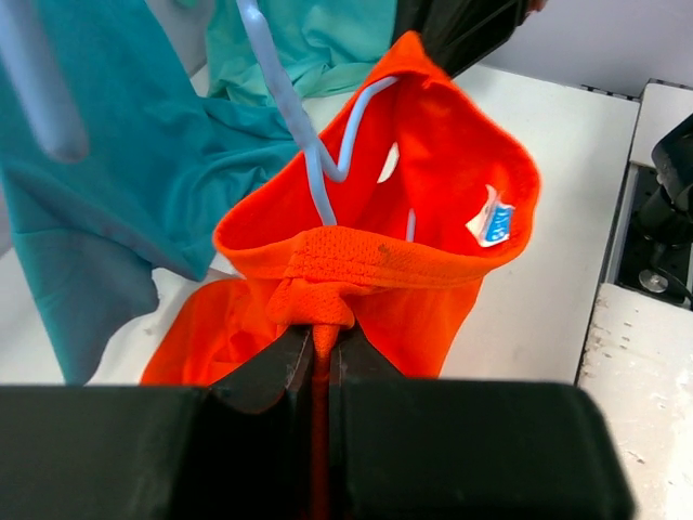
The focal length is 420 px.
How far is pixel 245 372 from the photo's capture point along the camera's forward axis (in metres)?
0.087

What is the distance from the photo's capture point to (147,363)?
46.9cm

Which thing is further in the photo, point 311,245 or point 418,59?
point 418,59

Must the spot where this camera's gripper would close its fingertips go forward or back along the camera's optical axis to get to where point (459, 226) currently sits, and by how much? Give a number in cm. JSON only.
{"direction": "forward", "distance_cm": 4.8}

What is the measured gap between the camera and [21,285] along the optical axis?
0.538 m

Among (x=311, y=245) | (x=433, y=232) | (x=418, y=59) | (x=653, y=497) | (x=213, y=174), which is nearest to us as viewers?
(x=653, y=497)

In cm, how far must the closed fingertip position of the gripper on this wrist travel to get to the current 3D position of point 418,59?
12.2

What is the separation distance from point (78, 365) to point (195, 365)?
110mm

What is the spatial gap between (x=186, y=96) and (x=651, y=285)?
0.627 m

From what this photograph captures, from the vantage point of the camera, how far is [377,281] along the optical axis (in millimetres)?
117

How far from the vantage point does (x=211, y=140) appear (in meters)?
0.595

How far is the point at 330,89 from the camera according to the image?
2.229ft

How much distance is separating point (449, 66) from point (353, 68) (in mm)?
510

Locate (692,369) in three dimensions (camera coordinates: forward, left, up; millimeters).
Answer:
(423, -354, -104)

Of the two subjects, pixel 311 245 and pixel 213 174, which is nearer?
pixel 311 245

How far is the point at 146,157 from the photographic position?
0.506 metres

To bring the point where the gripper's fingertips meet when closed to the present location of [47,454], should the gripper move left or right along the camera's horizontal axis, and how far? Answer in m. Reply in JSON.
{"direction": "left", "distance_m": 0.016}

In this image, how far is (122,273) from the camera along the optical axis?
0.394 metres

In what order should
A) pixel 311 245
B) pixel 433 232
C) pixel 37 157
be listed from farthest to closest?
pixel 37 157 → pixel 433 232 → pixel 311 245

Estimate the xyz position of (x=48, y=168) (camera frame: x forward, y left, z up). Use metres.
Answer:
(0.304, 0.214, 0.071)

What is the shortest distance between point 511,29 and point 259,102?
488mm

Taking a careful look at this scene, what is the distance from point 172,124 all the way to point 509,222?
512mm

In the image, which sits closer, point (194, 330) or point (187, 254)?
point (194, 330)

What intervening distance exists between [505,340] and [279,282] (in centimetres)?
39.3

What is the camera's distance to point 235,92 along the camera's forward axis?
0.632 metres

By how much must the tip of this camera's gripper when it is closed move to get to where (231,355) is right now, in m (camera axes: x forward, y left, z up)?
(0.278, 0.107, -0.073)

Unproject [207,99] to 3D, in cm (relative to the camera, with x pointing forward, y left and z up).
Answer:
(61.4, 19.6, 24.4)
